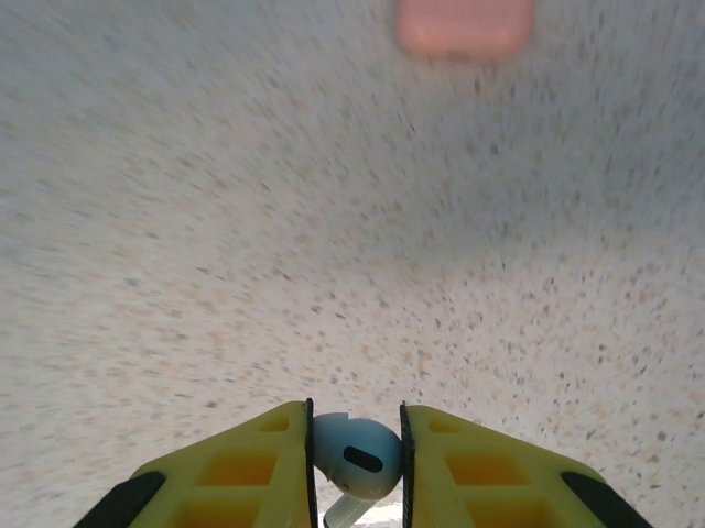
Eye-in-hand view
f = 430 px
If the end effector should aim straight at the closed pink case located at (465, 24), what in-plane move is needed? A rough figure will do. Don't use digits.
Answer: five centimetres to the right, eight centimetres up
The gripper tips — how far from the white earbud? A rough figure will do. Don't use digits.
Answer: one centimetre
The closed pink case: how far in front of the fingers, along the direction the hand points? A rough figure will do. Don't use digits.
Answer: fourteen centimetres
